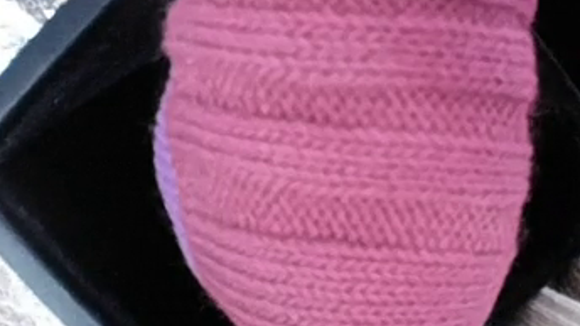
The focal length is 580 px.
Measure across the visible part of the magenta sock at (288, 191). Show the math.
Actual size ≈ 4.1 cm
Edge pixels: (161, 183), (519, 208)
Apparent size = √((519 − 161)² + (208 − 183)²) = 359 px
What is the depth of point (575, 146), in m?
0.10
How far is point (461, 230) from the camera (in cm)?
5.5
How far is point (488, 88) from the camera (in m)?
0.06
